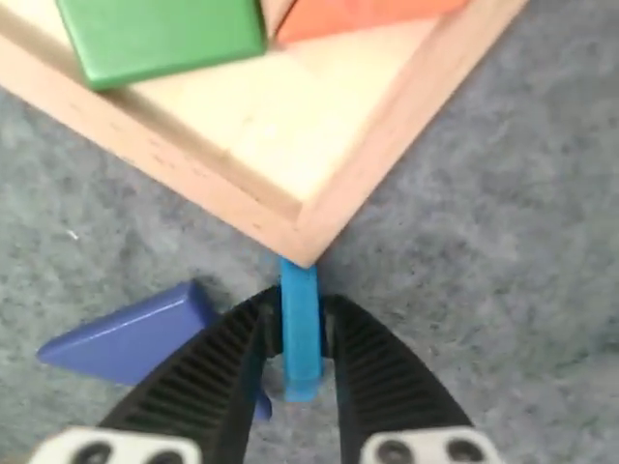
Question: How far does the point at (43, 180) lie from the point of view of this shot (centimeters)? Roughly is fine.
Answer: Around 11cm.

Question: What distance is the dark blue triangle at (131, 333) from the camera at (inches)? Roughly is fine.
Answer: Around 5in.

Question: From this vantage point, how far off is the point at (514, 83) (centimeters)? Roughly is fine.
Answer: Around 10cm.

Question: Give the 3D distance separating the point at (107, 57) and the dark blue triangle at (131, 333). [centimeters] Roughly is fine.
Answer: Around 7cm.

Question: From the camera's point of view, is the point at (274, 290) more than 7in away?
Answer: No.

